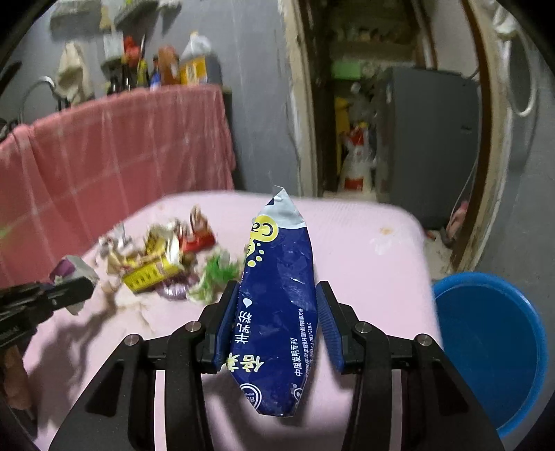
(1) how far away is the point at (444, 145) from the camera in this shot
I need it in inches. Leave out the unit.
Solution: 27.8
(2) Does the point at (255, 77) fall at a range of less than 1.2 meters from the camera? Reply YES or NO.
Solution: YES
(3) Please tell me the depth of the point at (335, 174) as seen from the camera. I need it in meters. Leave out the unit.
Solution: 1.484
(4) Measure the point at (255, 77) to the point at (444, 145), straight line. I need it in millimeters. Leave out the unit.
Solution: 879
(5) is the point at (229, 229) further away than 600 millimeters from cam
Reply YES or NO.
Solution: NO
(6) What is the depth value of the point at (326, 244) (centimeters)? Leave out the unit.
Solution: 20.3
